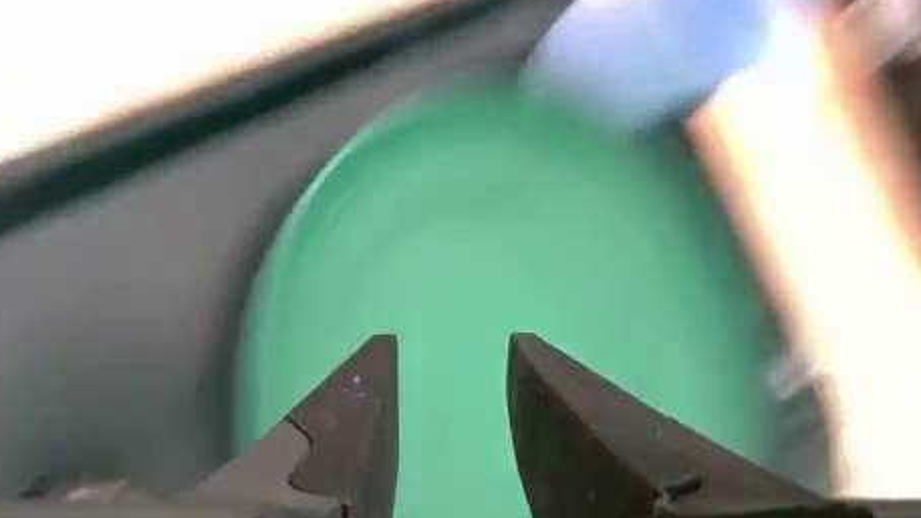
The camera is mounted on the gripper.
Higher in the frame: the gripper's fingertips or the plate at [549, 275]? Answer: The plate at [549, 275].
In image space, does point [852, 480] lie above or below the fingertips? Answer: Below.
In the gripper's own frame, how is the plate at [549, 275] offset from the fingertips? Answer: Right 6.5 centimetres, down 6.0 centimetres, forward 20.1 centimetres.
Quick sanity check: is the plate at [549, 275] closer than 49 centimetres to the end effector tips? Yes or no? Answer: Yes.
